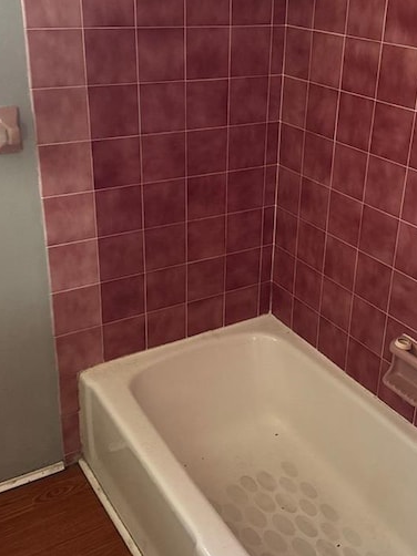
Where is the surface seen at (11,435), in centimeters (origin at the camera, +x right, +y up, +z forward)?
(-60, -48, 210)

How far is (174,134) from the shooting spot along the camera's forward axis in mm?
1960

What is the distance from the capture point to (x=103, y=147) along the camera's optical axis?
1871 mm

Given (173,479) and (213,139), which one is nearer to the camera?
(173,479)

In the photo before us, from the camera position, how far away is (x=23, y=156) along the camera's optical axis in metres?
1.78

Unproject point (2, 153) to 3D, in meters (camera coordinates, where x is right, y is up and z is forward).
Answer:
(-0.53, 0.32, 1.74)

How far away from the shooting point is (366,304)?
6.40ft

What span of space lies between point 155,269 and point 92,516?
766 millimetres

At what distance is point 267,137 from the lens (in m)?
2.13

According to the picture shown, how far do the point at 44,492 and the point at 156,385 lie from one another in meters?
0.47

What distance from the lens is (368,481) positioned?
1969mm

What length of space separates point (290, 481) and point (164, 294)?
70 centimetres

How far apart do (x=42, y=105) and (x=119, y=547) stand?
1253 millimetres

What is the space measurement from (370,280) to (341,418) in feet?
1.49

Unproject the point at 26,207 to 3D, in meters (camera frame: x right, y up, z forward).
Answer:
(-0.50, 0.19, 1.84)

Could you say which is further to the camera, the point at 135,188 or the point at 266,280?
the point at 266,280

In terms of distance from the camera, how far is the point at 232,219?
7.18 ft

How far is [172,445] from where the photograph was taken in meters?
2.16

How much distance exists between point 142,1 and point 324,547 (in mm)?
1566

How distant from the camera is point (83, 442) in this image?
7.28 ft

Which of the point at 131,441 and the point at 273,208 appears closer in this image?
the point at 131,441
